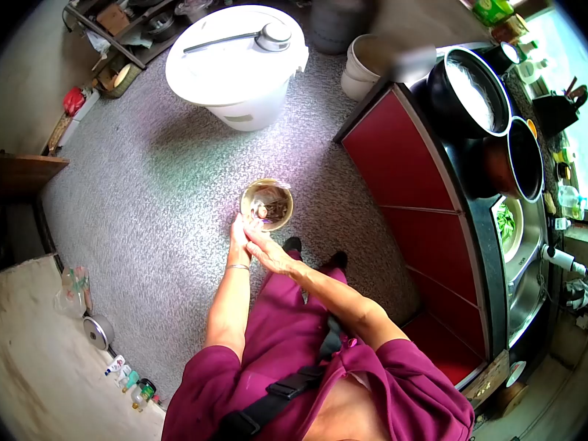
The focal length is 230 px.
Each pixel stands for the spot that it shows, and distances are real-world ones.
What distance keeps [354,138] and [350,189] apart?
0.34 meters

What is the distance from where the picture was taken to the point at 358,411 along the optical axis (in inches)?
6.27

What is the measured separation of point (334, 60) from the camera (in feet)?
3.85

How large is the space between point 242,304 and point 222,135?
110.7 cm

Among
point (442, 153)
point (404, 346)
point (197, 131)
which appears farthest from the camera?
point (197, 131)

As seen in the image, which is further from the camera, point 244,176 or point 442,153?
point 244,176

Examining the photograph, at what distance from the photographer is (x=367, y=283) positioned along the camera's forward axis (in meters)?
1.29

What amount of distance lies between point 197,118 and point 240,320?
4.158 feet

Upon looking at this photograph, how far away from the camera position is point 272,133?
4.042 ft

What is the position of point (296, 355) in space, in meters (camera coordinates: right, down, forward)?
(0.003, 0.201, 0.293)

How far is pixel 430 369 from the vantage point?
7.78 inches

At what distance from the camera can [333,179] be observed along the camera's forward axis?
1246 millimetres

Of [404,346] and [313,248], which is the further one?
[313,248]

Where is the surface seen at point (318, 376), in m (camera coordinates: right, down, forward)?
(0.030, 0.194, 0.231)

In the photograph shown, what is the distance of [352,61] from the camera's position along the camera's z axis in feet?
2.81

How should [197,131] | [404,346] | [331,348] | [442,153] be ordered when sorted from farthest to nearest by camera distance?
[197,131], [442,153], [331,348], [404,346]

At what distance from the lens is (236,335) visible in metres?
0.36

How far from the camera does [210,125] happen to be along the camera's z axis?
1.20m

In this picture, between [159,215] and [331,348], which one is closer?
[331,348]

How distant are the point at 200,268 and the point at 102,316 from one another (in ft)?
3.93

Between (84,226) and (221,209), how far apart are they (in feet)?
4.26

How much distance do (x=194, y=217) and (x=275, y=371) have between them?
117.9cm

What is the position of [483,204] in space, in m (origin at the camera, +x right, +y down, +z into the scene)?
(0.535, -0.055, 0.469)
